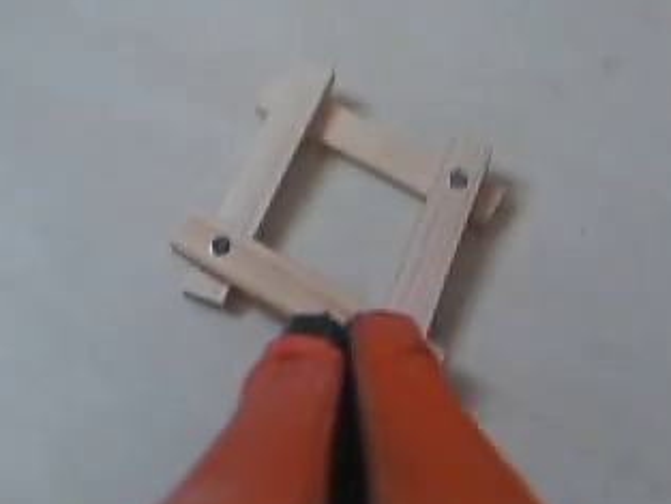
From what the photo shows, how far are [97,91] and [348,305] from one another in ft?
0.495

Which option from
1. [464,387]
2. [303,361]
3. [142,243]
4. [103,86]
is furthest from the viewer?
[103,86]

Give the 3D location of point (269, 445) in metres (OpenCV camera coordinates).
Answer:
(-0.005, 0.016, 0.089)

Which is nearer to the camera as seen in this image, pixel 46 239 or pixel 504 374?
pixel 504 374

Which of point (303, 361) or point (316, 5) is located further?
point (316, 5)

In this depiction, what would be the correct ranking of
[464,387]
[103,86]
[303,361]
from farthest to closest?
1. [103,86]
2. [464,387]
3. [303,361]

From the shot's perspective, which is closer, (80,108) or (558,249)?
(558,249)

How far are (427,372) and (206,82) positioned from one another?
36.6 centimetres

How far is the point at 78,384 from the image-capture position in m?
0.388

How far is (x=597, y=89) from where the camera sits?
1.459ft

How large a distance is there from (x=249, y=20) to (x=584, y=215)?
0.173 meters

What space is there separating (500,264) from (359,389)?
309mm

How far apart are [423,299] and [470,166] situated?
0.058m

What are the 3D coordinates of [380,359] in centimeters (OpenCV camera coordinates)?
(0.4, 1.0, 10.5)

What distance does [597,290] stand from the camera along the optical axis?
399mm

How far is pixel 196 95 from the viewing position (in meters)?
0.450

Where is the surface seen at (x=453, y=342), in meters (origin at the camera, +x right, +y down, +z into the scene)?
(0.043, 0.032, 0.390)

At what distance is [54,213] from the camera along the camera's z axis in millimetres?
423

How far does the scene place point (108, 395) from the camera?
386 mm

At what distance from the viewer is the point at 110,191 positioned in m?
0.427

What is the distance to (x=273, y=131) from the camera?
433 millimetres

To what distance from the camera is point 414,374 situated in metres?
0.103
